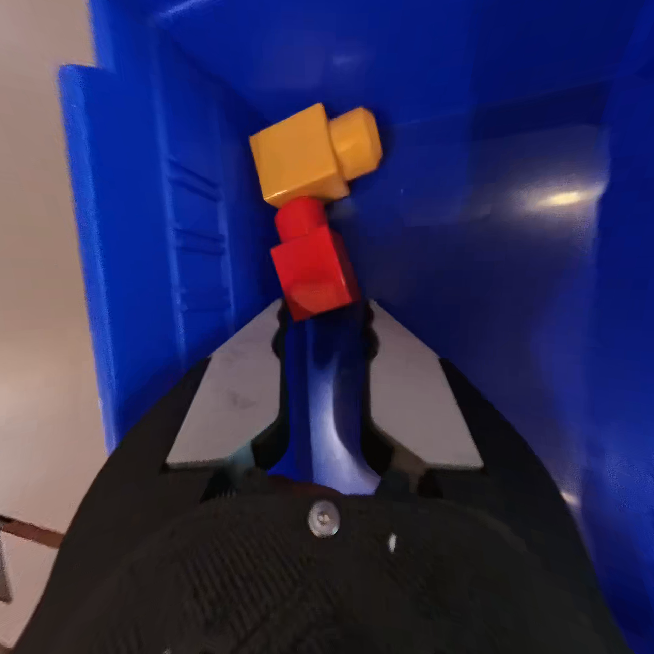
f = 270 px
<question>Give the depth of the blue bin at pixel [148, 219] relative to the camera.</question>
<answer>about 9.1cm</answer>
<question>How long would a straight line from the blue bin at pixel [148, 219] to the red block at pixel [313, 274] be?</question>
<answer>about 6.7cm</answer>
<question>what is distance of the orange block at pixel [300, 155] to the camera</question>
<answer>about 12.5cm</answer>
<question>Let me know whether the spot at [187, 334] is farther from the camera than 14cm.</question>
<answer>no</answer>
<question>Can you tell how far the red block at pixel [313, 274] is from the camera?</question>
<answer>about 13.0cm</answer>
